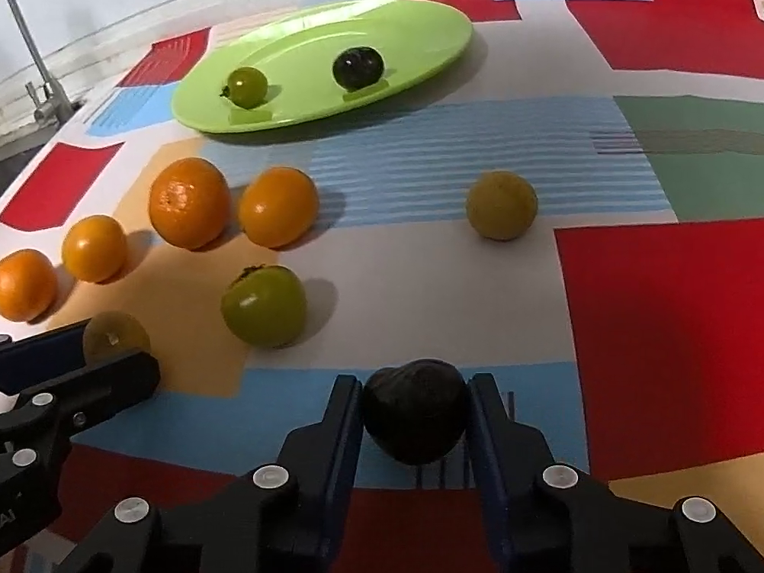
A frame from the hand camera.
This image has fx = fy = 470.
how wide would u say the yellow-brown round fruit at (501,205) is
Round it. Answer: 3 centimetres
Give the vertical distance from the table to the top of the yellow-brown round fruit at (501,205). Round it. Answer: 2 centimetres
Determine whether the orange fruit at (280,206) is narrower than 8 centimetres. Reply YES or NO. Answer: YES
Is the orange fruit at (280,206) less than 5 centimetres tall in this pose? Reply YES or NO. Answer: YES
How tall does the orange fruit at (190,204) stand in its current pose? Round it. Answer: 4 centimetres
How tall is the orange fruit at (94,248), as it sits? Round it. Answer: 3 centimetres
